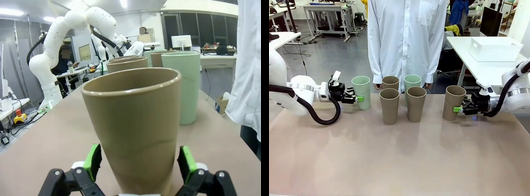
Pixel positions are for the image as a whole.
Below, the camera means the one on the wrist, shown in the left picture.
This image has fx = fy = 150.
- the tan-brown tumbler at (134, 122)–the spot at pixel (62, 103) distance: 63.5 centimeters.
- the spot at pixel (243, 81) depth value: 41.4 centimeters.
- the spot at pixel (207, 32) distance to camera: 533.7 centimeters.
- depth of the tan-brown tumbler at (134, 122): 9.9 centimeters.
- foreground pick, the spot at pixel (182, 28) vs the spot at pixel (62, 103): The spot at pixel (62, 103).
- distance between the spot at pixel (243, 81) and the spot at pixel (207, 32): 654.2 centimeters.
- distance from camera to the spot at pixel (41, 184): 20.3 centimeters.
